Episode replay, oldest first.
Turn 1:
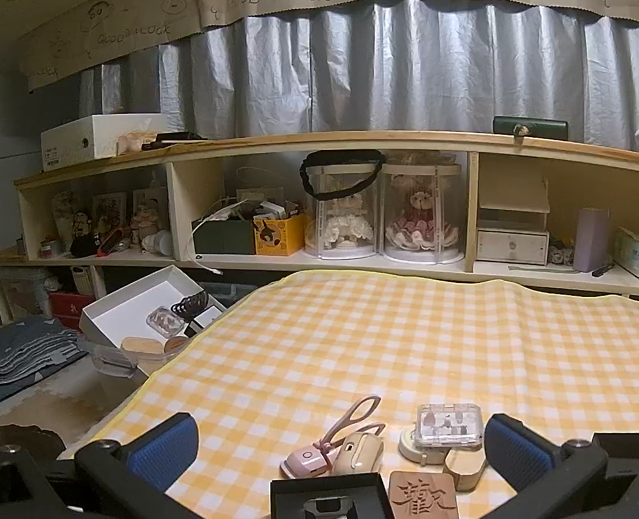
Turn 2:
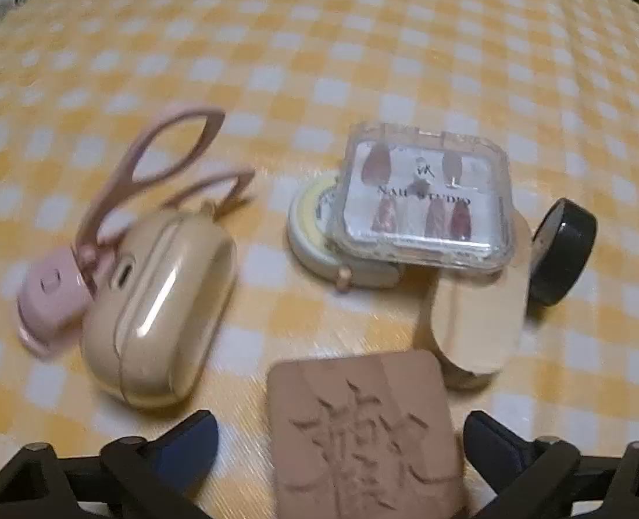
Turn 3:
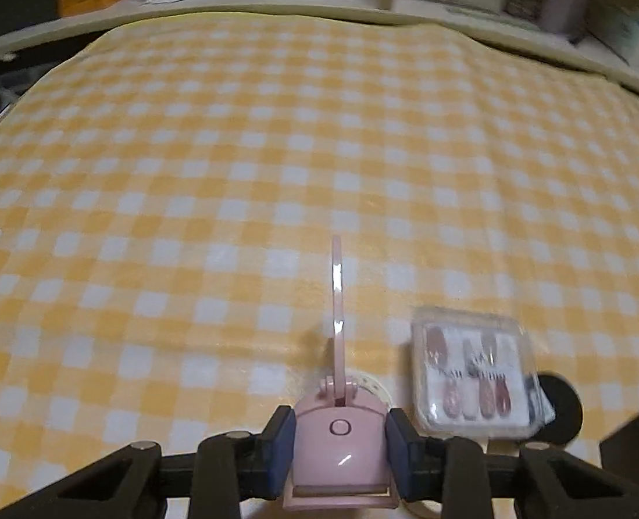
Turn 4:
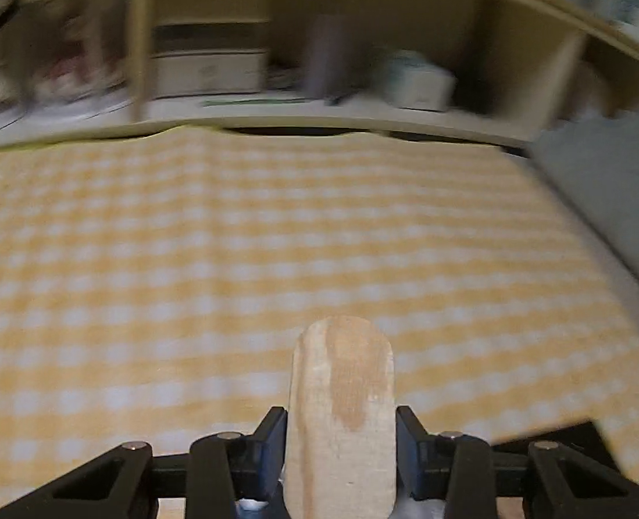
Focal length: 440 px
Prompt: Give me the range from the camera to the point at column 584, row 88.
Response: 0.780 m

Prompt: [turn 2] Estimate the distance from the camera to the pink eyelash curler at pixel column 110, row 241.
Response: 0.158 m

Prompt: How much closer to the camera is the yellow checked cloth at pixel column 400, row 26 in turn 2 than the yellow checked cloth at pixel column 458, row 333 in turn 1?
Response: 0.387 m

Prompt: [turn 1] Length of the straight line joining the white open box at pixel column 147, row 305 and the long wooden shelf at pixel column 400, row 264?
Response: 0.562 m

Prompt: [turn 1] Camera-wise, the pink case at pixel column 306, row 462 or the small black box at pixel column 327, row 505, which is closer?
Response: the small black box

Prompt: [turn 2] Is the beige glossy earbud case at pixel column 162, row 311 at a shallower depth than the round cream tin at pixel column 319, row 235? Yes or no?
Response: yes

